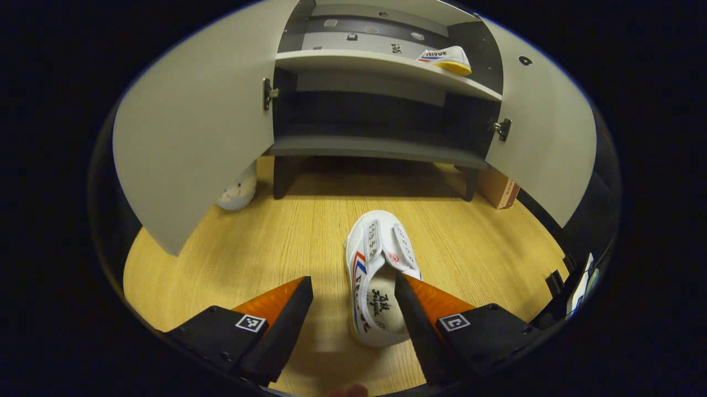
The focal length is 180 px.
Tell me how far into the scene the surface at column 434, row 256 sits, measured from the camera. Answer in m.
Roughly 0.265 m from the viewpoint.
Tell me the distance from the viewpoint to the shoe cabinet at column 381, row 146. Answer in m.
I'd estimate 0.345 m.
What's the 3D distance the surface at column 500, row 181 to the floor at column 232, row 259, in m?
About 0.641 m, straight-line.
Estimate depth: the surface at column 306, row 238. Answer in m.
I'd say 0.281 m.
distance from camera to the surface at column 349, row 209, in m?
About 0.351 m from the camera.
Please report the distance between the lens and the floor at column 232, row 259. Answer in m.
Close to 0.225 m.
